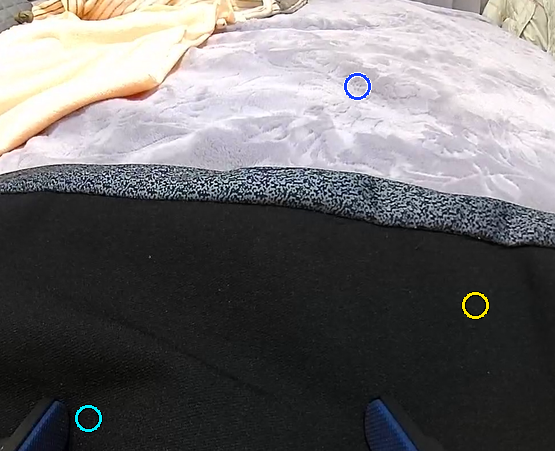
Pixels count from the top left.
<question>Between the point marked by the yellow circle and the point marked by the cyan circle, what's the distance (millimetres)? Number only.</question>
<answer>147</answer>
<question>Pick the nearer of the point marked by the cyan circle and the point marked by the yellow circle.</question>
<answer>point marked by the cyan circle</answer>
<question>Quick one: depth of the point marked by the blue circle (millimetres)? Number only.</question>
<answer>275</answer>
